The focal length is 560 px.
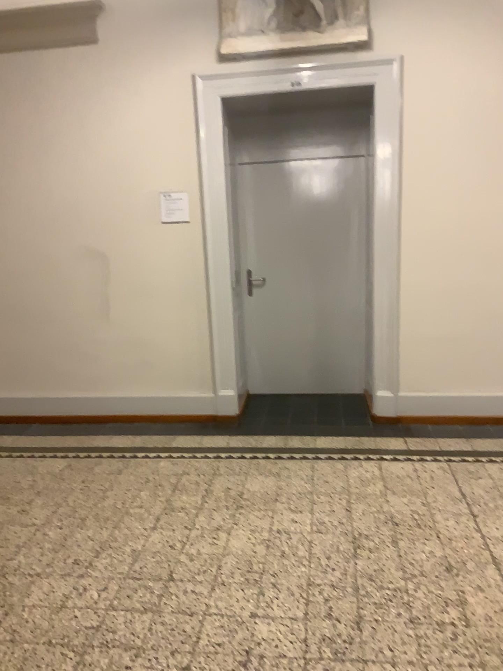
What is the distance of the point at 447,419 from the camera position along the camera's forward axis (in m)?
4.04

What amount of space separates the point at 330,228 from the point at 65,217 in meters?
2.08

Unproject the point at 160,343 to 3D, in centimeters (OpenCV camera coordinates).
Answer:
(-70, 12, 428)

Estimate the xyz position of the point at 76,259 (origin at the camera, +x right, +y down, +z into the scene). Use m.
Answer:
(-1.33, -0.52, 4.24)

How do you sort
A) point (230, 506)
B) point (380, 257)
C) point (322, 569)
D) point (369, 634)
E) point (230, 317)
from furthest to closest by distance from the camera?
point (230, 317)
point (380, 257)
point (230, 506)
point (322, 569)
point (369, 634)

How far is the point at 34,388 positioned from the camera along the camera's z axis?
4496 mm

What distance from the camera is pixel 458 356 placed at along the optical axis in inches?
157

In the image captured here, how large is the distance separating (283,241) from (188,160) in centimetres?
108

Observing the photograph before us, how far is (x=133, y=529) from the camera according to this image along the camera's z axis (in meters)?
2.81

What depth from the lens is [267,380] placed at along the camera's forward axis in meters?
4.92

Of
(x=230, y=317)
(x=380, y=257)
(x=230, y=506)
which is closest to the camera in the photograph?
(x=230, y=506)

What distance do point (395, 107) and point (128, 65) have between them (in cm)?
187

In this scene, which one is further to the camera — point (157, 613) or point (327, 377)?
point (327, 377)

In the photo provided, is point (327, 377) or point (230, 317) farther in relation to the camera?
point (327, 377)

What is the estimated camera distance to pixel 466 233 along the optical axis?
3.82 metres

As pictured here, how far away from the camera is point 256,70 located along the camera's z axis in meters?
3.74

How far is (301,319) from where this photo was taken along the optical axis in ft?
15.6

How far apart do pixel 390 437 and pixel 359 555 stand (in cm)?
143

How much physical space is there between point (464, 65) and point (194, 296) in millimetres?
2394

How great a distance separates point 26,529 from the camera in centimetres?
288

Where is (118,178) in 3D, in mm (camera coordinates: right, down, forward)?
(-968, -1095, 4074)

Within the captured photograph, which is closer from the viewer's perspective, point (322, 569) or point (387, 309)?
point (322, 569)

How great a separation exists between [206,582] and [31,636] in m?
0.71
